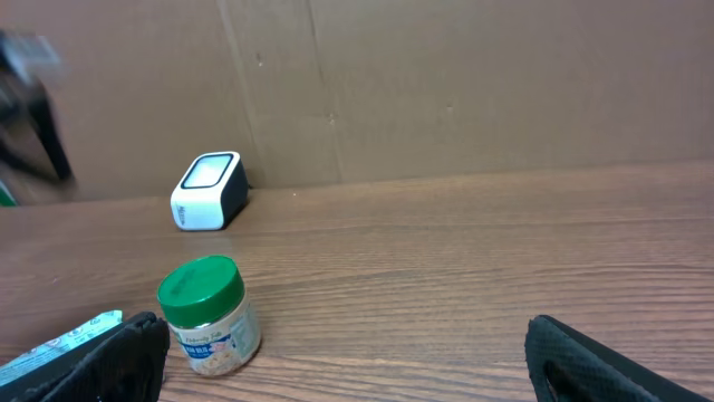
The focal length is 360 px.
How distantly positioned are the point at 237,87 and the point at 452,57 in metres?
0.357

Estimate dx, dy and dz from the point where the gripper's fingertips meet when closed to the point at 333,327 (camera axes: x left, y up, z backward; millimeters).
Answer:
(20, -87, -250)

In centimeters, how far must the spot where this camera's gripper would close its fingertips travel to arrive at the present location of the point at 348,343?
24.9

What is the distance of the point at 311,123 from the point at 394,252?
11.57 inches

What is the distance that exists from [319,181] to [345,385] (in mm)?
428

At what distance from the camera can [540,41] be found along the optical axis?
19.87 inches

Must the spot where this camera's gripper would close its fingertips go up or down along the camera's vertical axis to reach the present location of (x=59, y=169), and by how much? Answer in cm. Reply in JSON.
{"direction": "up", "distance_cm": 5.9}

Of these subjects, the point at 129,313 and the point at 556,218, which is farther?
the point at 556,218

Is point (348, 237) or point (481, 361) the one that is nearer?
point (481, 361)

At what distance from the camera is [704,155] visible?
531 millimetres

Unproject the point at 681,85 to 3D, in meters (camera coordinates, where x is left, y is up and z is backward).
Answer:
(-0.454, 0.158, -0.497)

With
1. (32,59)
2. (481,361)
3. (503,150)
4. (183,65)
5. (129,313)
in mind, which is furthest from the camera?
(183,65)

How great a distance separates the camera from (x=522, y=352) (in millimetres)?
290

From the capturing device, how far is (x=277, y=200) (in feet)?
2.079

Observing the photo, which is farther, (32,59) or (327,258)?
(327,258)

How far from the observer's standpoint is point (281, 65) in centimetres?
58.7

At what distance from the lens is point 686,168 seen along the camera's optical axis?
0.514 meters

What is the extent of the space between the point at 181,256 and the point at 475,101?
1.613 feet

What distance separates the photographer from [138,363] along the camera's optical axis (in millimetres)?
82

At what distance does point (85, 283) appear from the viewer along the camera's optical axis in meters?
0.484

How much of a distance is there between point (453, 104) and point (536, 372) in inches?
20.60

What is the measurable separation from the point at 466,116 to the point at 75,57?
2.328 feet

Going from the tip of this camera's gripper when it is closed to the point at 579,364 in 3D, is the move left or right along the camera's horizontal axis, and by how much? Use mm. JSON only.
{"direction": "right", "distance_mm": 47}

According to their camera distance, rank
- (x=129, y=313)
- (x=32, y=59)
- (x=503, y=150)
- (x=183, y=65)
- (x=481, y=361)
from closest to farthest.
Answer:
(x=481, y=361)
(x=32, y=59)
(x=129, y=313)
(x=503, y=150)
(x=183, y=65)

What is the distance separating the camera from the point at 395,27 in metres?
0.530

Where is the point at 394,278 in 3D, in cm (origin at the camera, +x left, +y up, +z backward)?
(-4.4, -8.6, -39.5)

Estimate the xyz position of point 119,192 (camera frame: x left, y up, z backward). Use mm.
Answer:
(512, 15, -786)
